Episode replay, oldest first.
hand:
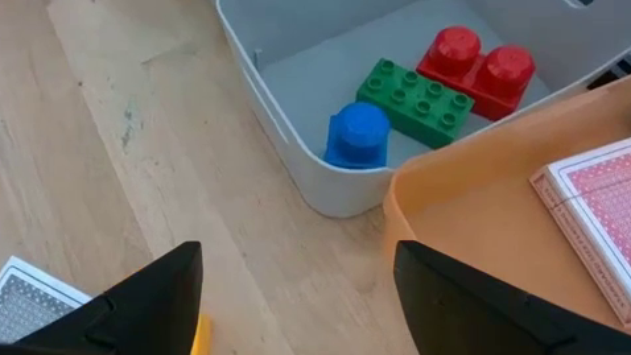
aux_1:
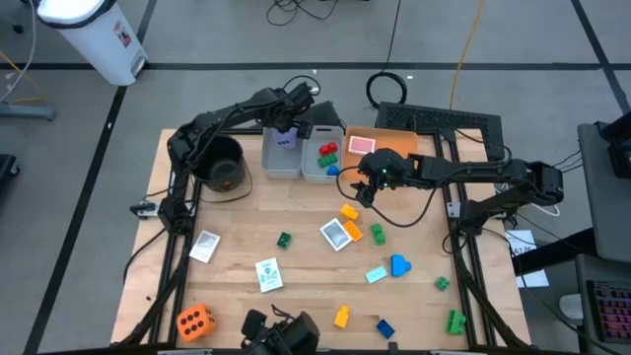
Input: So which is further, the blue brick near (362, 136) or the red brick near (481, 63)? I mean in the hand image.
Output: the red brick
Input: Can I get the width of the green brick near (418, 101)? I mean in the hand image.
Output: 1.5 in
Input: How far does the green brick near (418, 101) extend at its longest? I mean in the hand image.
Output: 2.5 in
